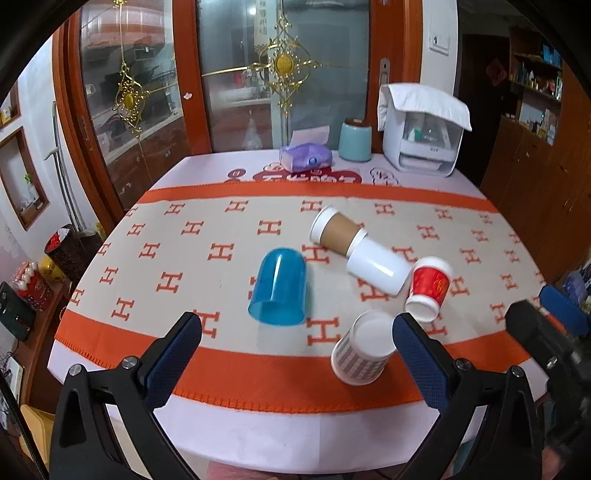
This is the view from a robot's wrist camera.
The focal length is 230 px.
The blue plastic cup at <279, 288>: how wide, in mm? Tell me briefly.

The blue plastic cup at <279, 288> is roughly 69 millimeters across.

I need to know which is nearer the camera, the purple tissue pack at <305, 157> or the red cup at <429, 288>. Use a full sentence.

In the comparison between the purple tissue pack at <305, 157> and the red cup at <429, 288>, the closer to the camera is the red cup.

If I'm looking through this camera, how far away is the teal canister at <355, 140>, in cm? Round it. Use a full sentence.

In this image, the depth of the teal canister at <355, 140> is roughly 64 centimeters.

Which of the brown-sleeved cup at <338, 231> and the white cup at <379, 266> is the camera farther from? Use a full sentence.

Given the brown-sleeved cup at <338, 231> and the white cup at <379, 266>, the farther one from the lens is the brown-sleeved cup.

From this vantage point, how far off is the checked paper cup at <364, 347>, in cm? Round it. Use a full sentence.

The checked paper cup at <364, 347> appears at a camera distance of 20 centimeters.

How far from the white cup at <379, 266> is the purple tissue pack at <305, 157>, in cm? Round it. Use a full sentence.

The distance of the purple tissue pack at <305, 157> from the white cup at <379, 266> is about 42 centimeters.

